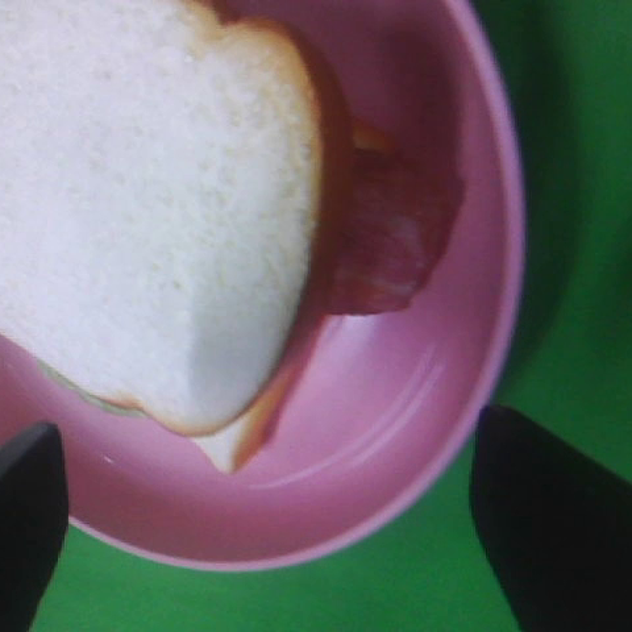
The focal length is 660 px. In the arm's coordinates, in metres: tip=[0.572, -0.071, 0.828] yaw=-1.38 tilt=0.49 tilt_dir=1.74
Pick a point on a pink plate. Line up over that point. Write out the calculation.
Pink plate: pixel (379, 415)
Going straight down, the gripper lands at: (382, 320)
Gap right in the picture ≈ 0.004 m
Gap up in the picture ≈ -0.025 m
Picture right, in the arm's axes = (cos(yaw), sin(yaw)) = (cos(-1.38), sin(-1.38)) = (0.190, -0.982)
Picture up, in the arm's axes = (-sin(yaw), cos(yaw)) = (0.982, 0.190)
Move = gap right × picture right + gap up × picture up = 0.004 × (0.190, -0.982) + (-0.025) × (0.982, 0.190) = (-0.024, -0.009) m
Target = tip + move = (0.572, -0.071) + (-0.024, -0.009) = (0.548, -0.080) m
Distance to move = √((-0.024)² + (-0.009)²) = 0.026 m
Lined up before moving (within 0.02 m)? 0.026 ≥ 0.02, so no
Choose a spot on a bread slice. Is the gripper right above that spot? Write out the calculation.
Bread slice: pixel (121, 171)
Going straight down, the gripper lands at: (382, 320)
Gap right in the picture ≈ -0.050 m
Gap up in the picture ≈ 0.044 m
Picture right, in the arm's axes = (cos(yaw), sin(yaw)) = (cos(-1.38), sin(-1.38)) = (0.190, -0.982)
Picture up, in the arm's axes = (-sin(yaw), cos(yaw)) = (0.982, 0.190)
Move = gap right × picture right + gap up × picture up = -0.050 × (0.190, -0.982) + 0.044 × (0.982, 0.190) = (0.034, 0.057) m
Target = tip + move = (0.572, -0.071) + (0.034, 0.057) = (0.606, -0.014) m
Distance to move = √(0.034² + 0.057²) = 0.066 m
Lined up (within 0.02 m)? 0.066 ≥ 0.02, so no
